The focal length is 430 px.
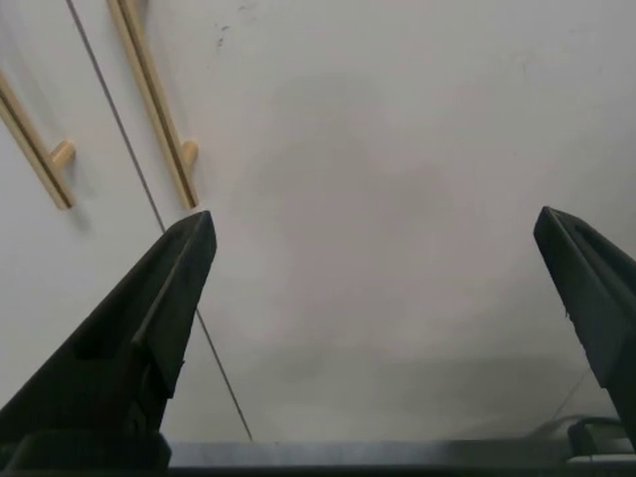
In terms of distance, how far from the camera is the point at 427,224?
285mm

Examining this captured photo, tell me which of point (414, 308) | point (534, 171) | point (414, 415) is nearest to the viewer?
point (534, 171)

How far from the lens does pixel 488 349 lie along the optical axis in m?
0.398

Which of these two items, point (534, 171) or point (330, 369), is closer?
point (534, 171)

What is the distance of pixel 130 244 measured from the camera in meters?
0.325

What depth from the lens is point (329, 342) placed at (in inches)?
15.66

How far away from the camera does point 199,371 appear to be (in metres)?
0.454

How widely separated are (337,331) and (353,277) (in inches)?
3.04

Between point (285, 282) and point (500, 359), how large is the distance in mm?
234

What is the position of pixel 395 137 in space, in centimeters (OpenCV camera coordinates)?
(4.5, -5.8, 24.3)

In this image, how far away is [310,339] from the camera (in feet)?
1.296

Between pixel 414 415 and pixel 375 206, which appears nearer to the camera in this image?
pixel 375 206

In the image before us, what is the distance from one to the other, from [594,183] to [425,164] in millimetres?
110

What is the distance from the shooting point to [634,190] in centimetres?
26.2

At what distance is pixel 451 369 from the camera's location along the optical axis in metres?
0.429

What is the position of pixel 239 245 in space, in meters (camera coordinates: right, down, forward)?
(-0.054, 0.005, 0.308)

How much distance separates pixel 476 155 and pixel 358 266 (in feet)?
0.386

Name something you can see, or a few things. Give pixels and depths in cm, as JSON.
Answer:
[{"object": "pale cabinet door", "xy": [427, 199], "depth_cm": 26.9}]
